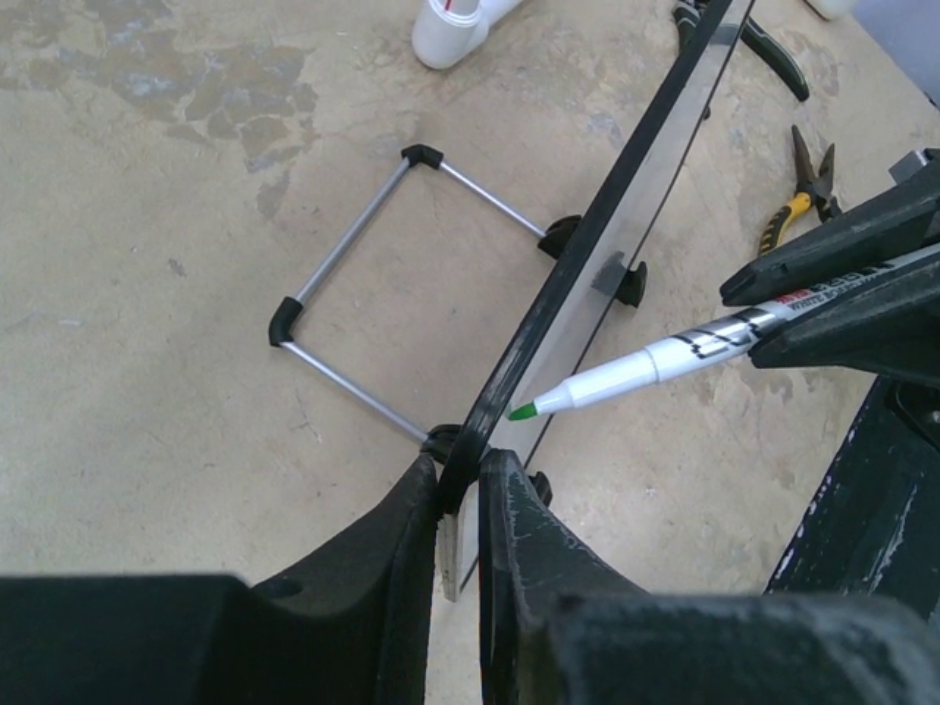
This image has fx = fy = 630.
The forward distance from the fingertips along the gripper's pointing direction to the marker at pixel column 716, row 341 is 2 cm.
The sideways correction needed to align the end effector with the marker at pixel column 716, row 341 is 6 cm to the right.
